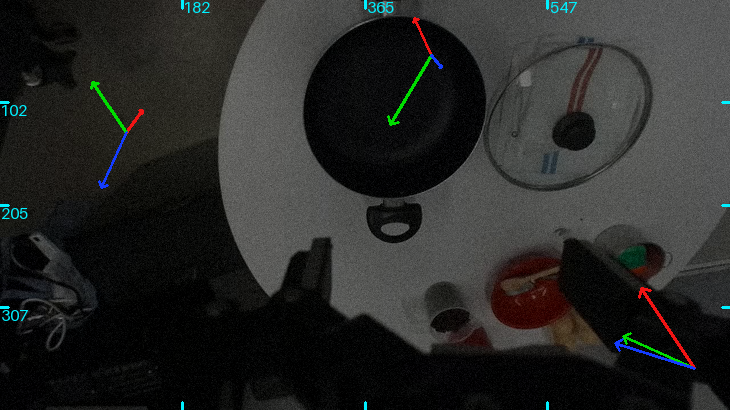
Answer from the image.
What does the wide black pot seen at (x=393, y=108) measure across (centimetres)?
25.1 cm
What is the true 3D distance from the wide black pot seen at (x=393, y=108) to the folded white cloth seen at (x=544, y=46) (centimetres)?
24.2 cm
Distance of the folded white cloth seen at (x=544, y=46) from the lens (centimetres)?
62.8 cm
